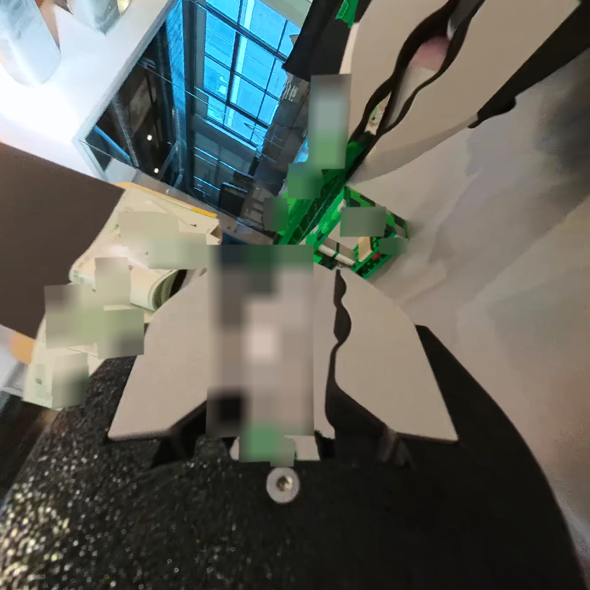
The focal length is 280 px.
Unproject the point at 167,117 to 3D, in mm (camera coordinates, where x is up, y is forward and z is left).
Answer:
(3120, 4727, 2265)

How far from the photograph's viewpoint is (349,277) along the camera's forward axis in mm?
118

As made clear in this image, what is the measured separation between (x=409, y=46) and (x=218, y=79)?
612.4 cm

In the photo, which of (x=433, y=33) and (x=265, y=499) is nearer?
(x=265, y=499)

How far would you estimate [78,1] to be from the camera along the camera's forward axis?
7.212 feet

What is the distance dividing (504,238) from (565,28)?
8.5 centimetres

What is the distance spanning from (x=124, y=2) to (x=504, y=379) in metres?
4.066

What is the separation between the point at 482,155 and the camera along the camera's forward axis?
0.202 metres

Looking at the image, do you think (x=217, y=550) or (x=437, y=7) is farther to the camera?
(x=437, y=7)

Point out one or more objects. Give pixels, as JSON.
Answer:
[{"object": "small green lego build", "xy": [376, 245]}, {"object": "plate", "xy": [315, 209]}]

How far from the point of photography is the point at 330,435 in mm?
218

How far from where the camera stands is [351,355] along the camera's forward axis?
3.23 inches

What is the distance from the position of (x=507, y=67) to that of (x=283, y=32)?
521.9 centimetres

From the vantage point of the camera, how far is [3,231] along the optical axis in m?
0.446

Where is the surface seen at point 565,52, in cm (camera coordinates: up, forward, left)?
(8.8, 10.6, -9.7)

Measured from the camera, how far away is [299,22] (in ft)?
11.354

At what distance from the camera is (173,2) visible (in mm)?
2747

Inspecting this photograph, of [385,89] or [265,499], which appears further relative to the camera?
[385,89]
